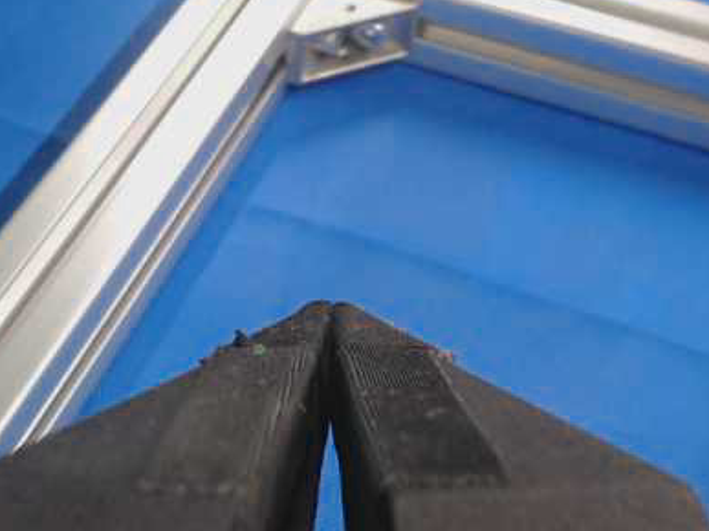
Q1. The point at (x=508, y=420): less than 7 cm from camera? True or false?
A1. false

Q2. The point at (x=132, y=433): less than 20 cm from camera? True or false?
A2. true

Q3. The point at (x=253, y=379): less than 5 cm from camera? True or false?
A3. false

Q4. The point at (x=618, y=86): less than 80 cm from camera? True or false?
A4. true

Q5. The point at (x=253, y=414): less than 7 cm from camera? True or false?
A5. false

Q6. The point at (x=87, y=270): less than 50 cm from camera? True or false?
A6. true

